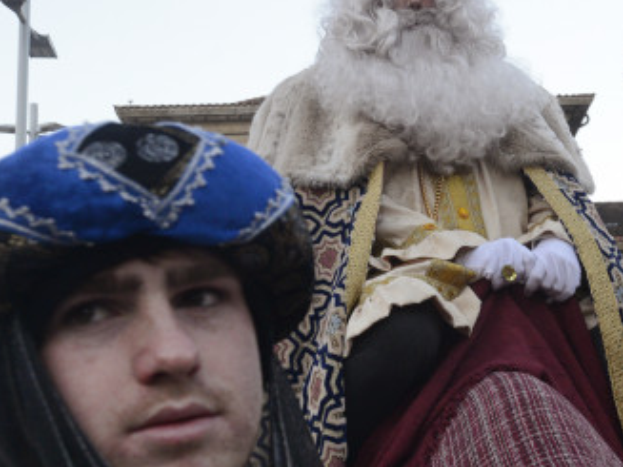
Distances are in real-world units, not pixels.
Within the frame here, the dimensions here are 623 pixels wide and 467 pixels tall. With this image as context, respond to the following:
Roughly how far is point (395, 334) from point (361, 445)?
372mm

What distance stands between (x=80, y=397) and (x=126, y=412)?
0.06 metres

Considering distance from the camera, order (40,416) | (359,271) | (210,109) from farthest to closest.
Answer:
(210,109)
(359,271)
(40,416)

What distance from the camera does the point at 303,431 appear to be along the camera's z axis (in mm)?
1808

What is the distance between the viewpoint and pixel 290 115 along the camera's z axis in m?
4.38

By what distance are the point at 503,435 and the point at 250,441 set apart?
1626 mm

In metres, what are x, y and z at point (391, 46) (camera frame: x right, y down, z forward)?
(0.29, -0.67, 4.47)

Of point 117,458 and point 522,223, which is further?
point 522,223

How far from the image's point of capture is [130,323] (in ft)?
5.11

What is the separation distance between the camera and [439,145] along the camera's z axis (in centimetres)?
414

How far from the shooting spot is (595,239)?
391cm

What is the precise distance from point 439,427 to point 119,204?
2034 mm

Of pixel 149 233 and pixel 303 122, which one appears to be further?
pixel 303 122

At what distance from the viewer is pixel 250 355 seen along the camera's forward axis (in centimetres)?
165

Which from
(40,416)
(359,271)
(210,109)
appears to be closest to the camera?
(40,416)

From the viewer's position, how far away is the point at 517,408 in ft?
10.4

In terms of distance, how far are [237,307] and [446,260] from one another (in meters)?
2.10

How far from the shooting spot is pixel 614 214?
101 ft

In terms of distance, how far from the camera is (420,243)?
380 centimetres

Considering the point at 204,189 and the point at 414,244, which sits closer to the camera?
the point at 204,189

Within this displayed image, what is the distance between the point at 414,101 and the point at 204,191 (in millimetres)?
2668

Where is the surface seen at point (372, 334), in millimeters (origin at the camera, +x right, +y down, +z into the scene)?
(174, 287, 3539)

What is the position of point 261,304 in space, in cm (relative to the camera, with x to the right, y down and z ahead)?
(-7, 10, 182)
